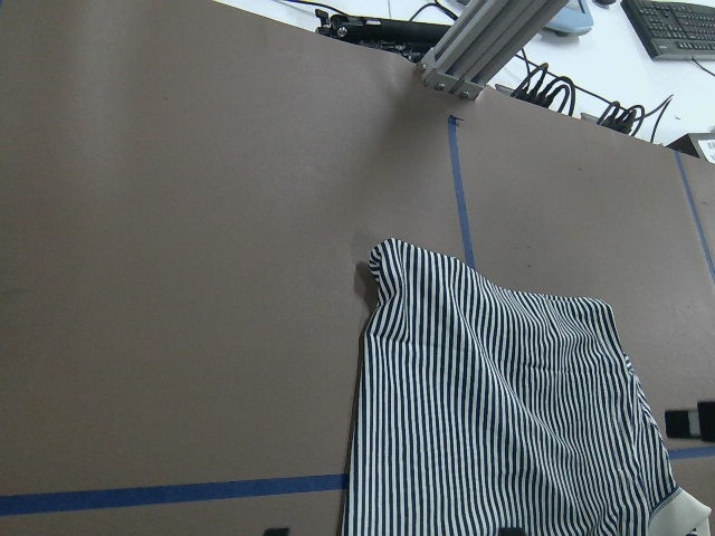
<question>Which lies at a shorter distance from the camera: the surface at (55, 50) or the surface at (449, 54)? Answer in a sentence.</question>
<answer>Pretty sure it's the surface at (55, 50).</answer>
<question>From this vantage point, how far off is the surface at (261, 450) (inches)? Tell me briefly.</question>
<answer>13.6 inches from the camera.</answer>
<question>Can you measure the surface at (682, 79) to the surface at (449, 54) (inches)? Tell me briefly.</question>
<answer>Roughly 32.7 inches in a straight line.</answer>
<question>Distance of the surface at (57, 503) from the lens (inches)? Answer in a sentence.</question>
<answer>It's roughly 11.3 inches from the lens.</answer>
<question>depth check: the surface at (601, 174) vs the surface at (682, 79), which is farther
Answer in a sentence.</question>
<answer>That's the surface at (682, 79).</answer>
<question>Give the depth of the surface at (600, 325) relative to the camera. In inches, please. Tell me briefly.</question>
<answer>Estimated at 20.8 inches.</answer>
<question>Straight-line distance, the surface at (57, 503) to the surface at (601, 174) (inches)? Tell me briefly.</question>
<answer>About 24.7 inches apart.</answer>
